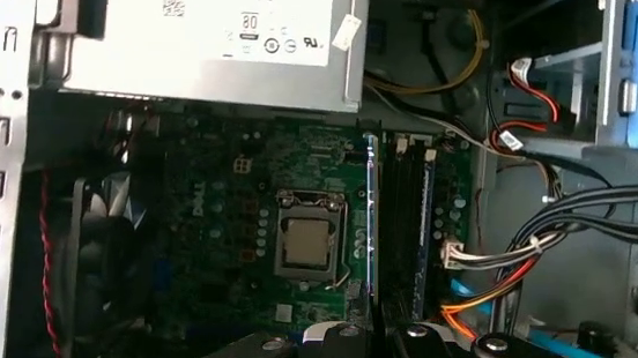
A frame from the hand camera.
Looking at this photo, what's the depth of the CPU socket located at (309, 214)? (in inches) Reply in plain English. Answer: Looking through the camera, the CPU socket located at (309, 214) is about 13.3 inches away.
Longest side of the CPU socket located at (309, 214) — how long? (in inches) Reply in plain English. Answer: Measured along its longest side, the CPU socket located at (309, 214) is about 2.6 inches.
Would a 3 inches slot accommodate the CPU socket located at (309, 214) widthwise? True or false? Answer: True
